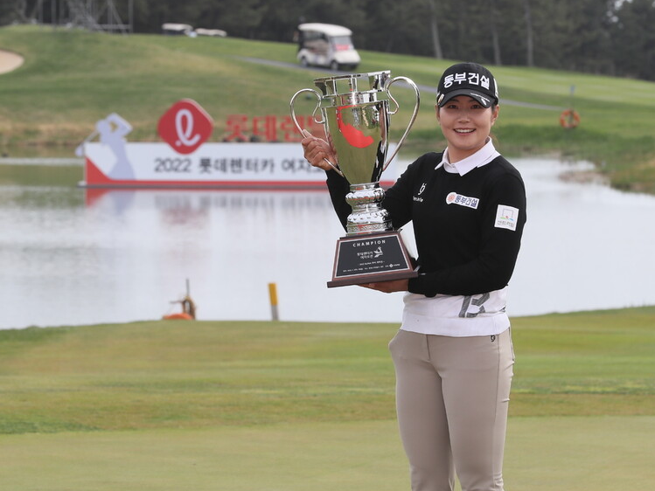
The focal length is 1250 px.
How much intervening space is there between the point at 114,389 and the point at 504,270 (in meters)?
5.85

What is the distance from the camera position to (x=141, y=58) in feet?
226

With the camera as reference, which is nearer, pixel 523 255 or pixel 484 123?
pixel 484 123

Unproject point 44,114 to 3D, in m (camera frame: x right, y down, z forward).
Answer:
(-13.27, -6.16, 58.69)

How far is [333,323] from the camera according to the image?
13.2 meters

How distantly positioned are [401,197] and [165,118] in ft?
93.5

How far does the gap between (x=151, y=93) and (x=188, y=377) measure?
53941mm

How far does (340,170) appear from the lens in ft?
13.2

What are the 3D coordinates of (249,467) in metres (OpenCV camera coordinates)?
(-0.33, 0.93, 5.25)

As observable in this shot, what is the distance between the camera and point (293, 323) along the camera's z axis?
42.9ft

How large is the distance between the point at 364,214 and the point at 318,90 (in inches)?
20.7

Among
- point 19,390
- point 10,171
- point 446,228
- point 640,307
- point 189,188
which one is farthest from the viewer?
point 10,171

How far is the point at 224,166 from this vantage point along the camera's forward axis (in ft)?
110

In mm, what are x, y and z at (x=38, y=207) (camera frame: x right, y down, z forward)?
(-6871, -903, 29768)

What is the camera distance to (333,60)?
67.3 metres

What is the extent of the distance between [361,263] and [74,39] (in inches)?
2713

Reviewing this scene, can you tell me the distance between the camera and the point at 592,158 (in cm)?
4811

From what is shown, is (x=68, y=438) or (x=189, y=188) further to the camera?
(x=189, y=188)

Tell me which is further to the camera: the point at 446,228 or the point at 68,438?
the point at 68,438

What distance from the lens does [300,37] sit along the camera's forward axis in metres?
71.3

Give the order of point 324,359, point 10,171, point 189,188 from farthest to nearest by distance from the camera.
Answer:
point 10,171, point 189,188, point 324,359

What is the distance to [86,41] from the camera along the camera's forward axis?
7046 centimetres

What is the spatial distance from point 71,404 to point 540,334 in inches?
206
